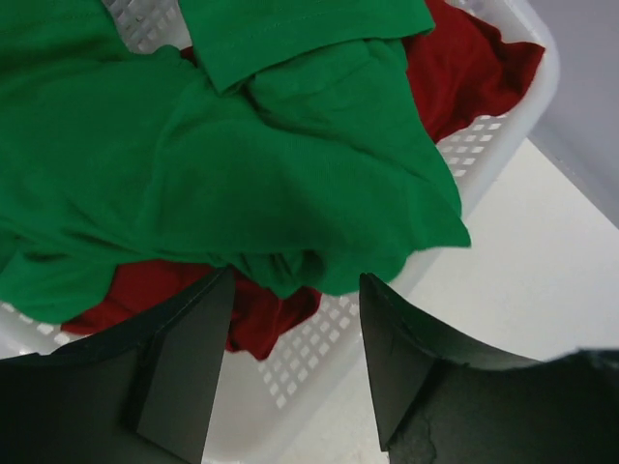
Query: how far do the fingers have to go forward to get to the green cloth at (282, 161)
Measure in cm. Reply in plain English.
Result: The approach-axis offset between the TCP and the green cloth at (282, 161) is 5.5cm.
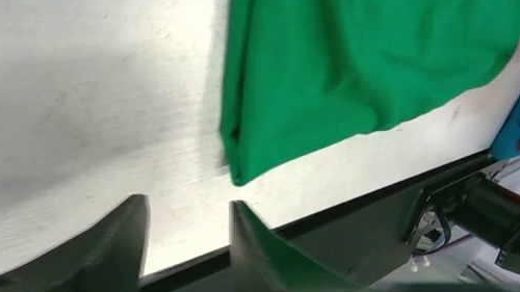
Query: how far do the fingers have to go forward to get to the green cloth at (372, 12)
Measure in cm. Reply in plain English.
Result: The approach-axis offset between the TCP and the green cloth at (372, 12) is 10.4cm.
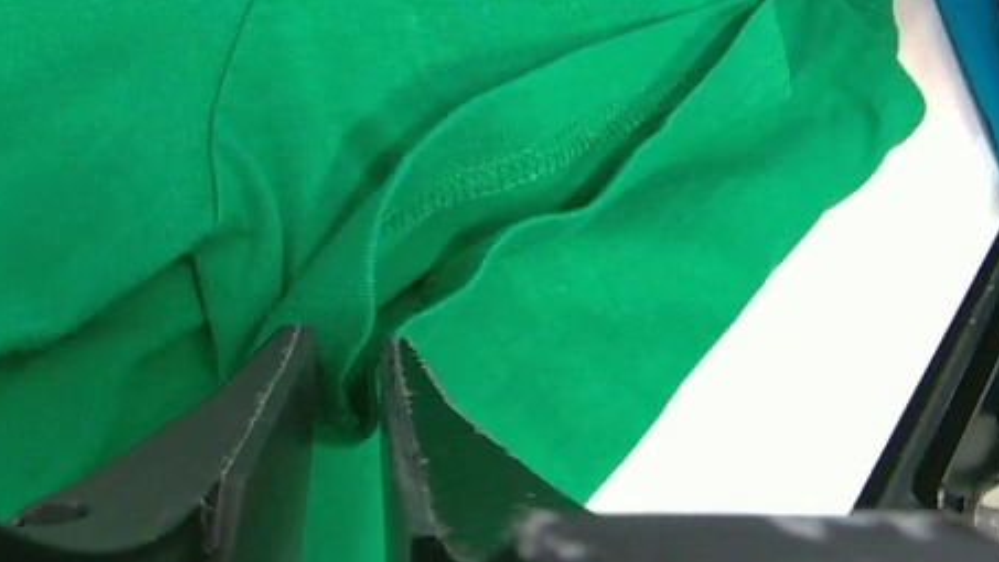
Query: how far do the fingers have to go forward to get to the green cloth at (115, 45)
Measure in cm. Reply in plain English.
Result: The approach-axis offset between the TCP and the green cloth at (115, 45) is 4.6cm.
